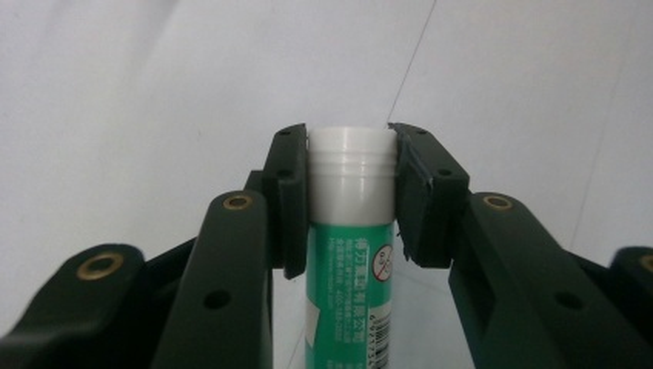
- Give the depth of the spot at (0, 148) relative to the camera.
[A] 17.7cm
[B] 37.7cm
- [A]
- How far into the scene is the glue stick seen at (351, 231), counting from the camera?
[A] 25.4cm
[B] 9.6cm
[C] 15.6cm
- [B]
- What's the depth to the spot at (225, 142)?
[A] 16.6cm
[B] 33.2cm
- [A]
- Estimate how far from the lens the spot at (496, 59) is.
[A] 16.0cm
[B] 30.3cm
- [A]
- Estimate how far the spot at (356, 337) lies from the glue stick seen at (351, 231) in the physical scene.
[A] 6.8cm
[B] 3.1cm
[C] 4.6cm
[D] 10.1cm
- [B]
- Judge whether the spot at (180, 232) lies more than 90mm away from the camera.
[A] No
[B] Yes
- [B]
